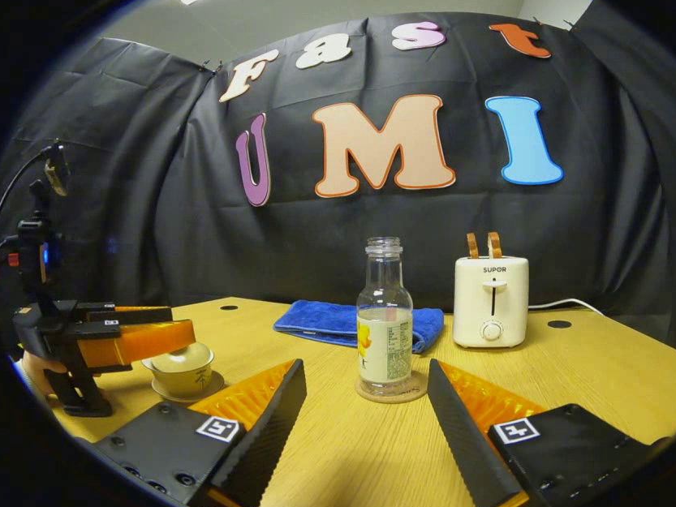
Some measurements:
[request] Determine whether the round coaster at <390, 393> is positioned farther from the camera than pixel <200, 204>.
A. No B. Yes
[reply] A
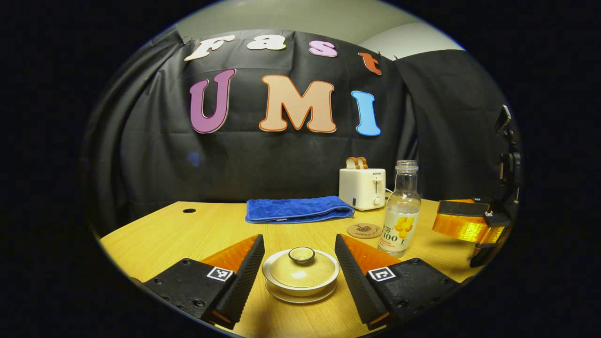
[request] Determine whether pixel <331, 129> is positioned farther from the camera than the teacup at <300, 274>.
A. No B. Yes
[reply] B
